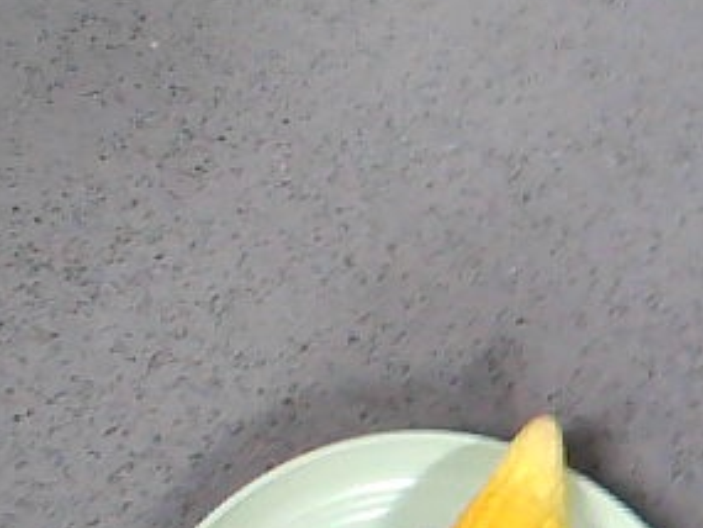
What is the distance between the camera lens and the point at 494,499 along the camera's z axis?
37.1 centimetres

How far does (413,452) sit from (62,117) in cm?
20.4

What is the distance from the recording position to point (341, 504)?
0.405 m

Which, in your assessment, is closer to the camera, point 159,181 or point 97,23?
point 159,181

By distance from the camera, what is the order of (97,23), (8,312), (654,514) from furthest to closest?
(97,23)
(8,312)
(654,514)

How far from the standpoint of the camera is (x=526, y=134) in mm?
497

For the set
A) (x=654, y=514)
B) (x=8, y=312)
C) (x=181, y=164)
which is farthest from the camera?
(x=181, y=164)

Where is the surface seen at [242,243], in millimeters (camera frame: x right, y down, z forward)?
(-42, -8, 471)

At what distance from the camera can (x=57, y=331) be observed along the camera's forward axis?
1.487ft

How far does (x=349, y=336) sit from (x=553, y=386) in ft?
0.255

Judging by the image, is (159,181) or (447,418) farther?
(159,181)

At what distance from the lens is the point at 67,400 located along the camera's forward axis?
1.443 feet

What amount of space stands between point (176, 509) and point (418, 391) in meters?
0.095

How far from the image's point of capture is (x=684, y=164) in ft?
1.612

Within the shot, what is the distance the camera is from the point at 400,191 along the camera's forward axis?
1.586ft

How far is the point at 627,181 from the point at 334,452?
17.3 centimetres

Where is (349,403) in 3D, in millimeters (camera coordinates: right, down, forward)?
(-1, 50, 440)

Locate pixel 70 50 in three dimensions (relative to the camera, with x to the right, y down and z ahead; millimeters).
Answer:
(-116, -88, 515)

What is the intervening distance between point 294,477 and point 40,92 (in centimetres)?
20.4

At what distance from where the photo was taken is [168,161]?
0.489m

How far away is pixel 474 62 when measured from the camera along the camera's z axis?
51.4 centimetres

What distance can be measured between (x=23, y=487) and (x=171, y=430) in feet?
0.174

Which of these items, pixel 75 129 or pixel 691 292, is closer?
pixel 691 292
